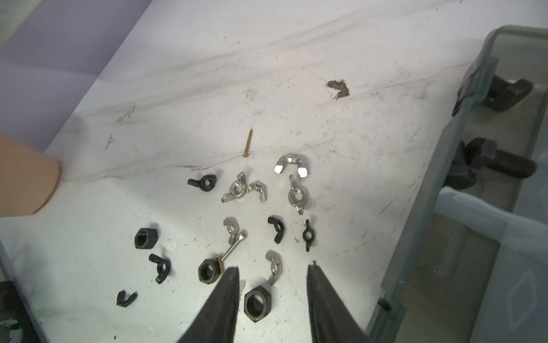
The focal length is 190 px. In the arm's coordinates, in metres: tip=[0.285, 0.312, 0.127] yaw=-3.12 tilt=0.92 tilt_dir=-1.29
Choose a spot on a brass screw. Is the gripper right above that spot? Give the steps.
Brass screw: at (246, 150)
Spot straight below the gripper: (304, 264)
Gap right in the picture: about -0.063 m
Gap up in the picture: about 0.124 m
Picture right, in the arm's axes = (cos(yaw), sin(yaw)) = (cos(-3.12), sin(-3.12)) = (-1.000, -0.022)
Picture up, in the arm's axes = (-sin(yaw), cos(yaw)) = (0.022, -1.000)
Move = gap right * picture right + gap up * picture up = -0.063 * (-1.000, -0.022) + 0.124 * (0.022, -1.000) = (0.066, -0.123) m
Target = tip + move = (0.285, 0.312) + (0.066, -0.123) = (0.351, 0.189) m
Distance to move = sqrt(0.066^2 + (-0.123)^2) = 0.140 m
Lined up (within 0.02 m)? 0.140 >= 0.02, so no
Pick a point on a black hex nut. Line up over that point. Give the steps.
Black hex nut: at (147, 235)
Spot straight below the gripper: (304, 264)
Gap right in the picture: about -0.190 m
Gap up in the picture: about 0.031 m
Picture right, in the arm's axes = (cos(yaw), sin(yaw)) = (cos(-3.12), sin(-3.12)) = (-1.000, -0.022)
Picture up, in the arm's axes = (-sin(yaw), cos(yaw)) = (0.022, -1.000)
Move = gap right * picture right + gap up * picture up = -0.190 * (-1.000, -0.022) + 0.031 * (0.022, -1.000) = (0.191, -0.027) m
Target = tip + move = (0.285, 0.312) + (0.191, -0.027) = (0.476, 0.285) m
Distance to move = sqrt(0.191^2 + (-0.027)^2) = 0.193 m
Lined up to begin with (within 0.02 m)? 0.193 >= 0.02, so no
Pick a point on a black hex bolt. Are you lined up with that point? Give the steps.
Black hex bolt: at (484, 155)
Spot straight below the gripper: (304, 264)
Gap right in the picture: about 0.153 m
Gap up in the picture: about 0.074 m
Picture right, in the arm's axes = (cos(yaw), sin(yaw)) = (cos(-3.12), sin(-3.12)) = (-1.000, -0.022)
Picture up, in the arm's axes = (-sin(yaw), cos(yaw)) = (0.022, -1.000)
Move = gap right * picture right + gap up * picture up = 0.153 * (-1.000, -0.022) + 0.074 * (0.022, -1.000) = (-0.151, -0.077) m
Target = tip + move = (0.285, 0.312) + (-0.151, -0.077) = (0.134, 0.235) m
Distance to move = sqrt((-0.151)^2 + (-0.077)^2) = 0.169 m
Lined up (within 0.02 m)? 0.169 >= 0.02, so no
